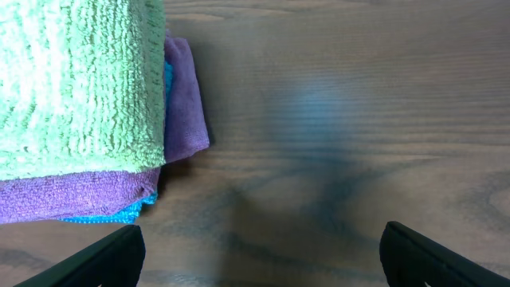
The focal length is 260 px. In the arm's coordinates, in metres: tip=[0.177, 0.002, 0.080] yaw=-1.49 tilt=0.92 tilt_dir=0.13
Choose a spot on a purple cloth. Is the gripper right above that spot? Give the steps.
Purple cloth: at (185, 131)
Going straight down, the gripper lands at: (264, 253)
Error right in the picture ~ -0.058 m
Error up in the picture ~ 0.084 m
Picture right, in the arm's axes = (cos(yaw), sin(yaw)) = (cos(-1.49), sin(-1.49)) = (0.081, -0.997)
Picture up, in the arm's axes = (-sin(yaw), cos(yaw)) = (0.997, 0.081)
Move = error right * picture right + error up * picture up = -0.058 * (0.081, -0.997) + 0.084 * (0.997, 0.081) = (0.079, 0.065) m
New position = tip + move = (0.177, 0.002) + (0.079, 0.065) = (0.256, 0.067) m
Distance to move = sqrt(0.079**2 + 0.065**2) = 0.102 m
Lined up (within 0.02 m)? 0.102 >= 0.02, so no
